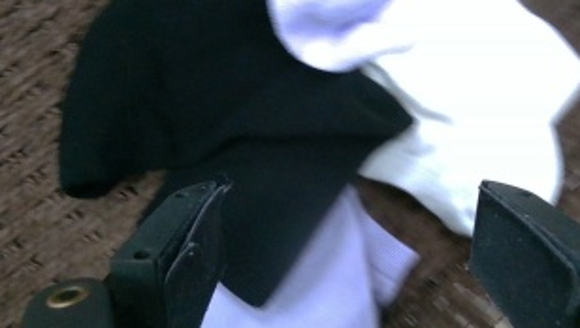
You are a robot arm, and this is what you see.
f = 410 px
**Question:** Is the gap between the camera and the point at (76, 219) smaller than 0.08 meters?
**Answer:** no

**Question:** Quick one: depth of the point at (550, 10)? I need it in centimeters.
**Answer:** about 19.9 centimeters

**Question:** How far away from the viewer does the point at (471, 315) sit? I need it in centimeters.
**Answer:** about 16.4 centimeters

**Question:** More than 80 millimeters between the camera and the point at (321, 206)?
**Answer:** yes

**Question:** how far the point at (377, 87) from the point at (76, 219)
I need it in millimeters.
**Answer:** about 149 millimeters

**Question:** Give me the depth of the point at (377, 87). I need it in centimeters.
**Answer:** about 18.2 centimeters

